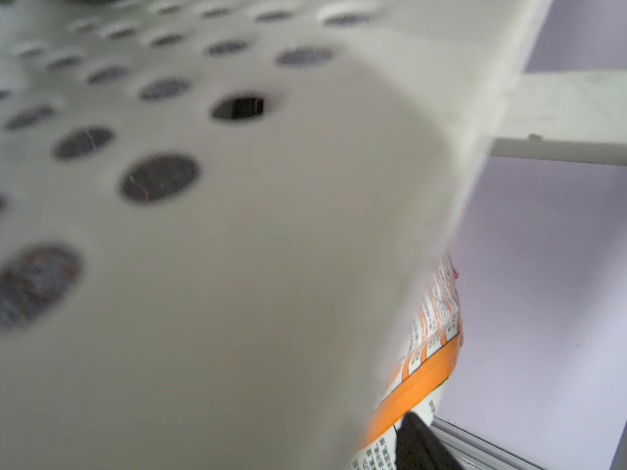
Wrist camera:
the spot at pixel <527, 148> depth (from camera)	81 millimeters
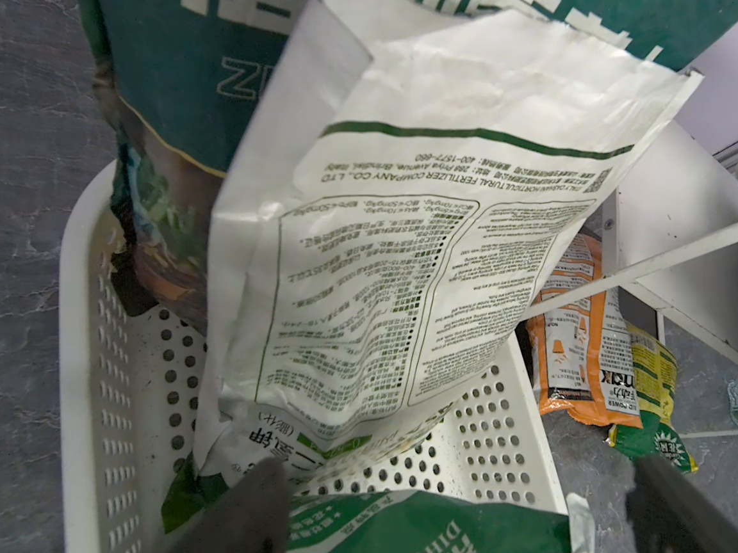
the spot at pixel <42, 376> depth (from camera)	279 millimeters
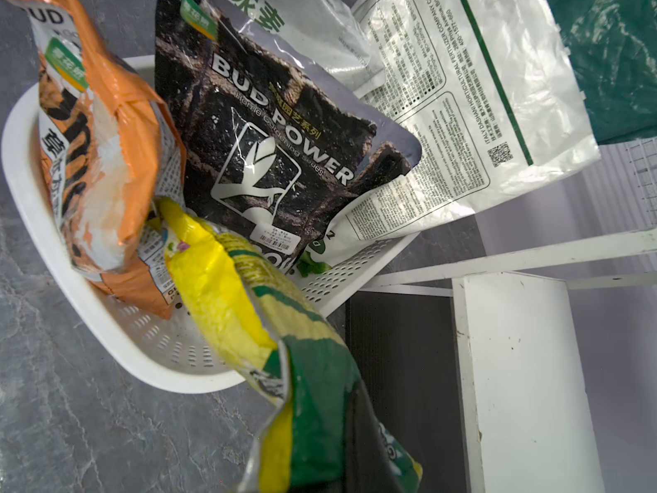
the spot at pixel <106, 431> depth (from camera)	235 millimeters
